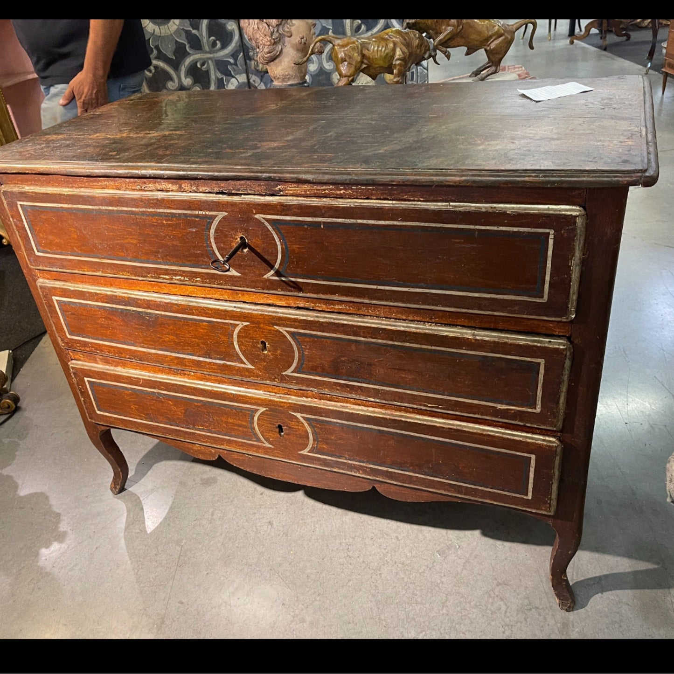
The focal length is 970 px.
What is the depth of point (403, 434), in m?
1.963
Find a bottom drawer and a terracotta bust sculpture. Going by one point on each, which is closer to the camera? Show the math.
Bottom drawer: pixel (330, 434), depth ≈ 203.8 cm
Terracotta bust sculpture: pixel (281, 47), depth ≈ 341.2 cm
Comparison: 203.8 < 341.2
Answer: bottom drawer
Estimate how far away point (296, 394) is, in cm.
202.6
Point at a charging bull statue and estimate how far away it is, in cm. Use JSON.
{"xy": [377, 54], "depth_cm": 329.7}
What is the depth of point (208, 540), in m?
2.299
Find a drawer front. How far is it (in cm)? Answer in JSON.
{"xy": [319, 248], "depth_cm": 180.5}
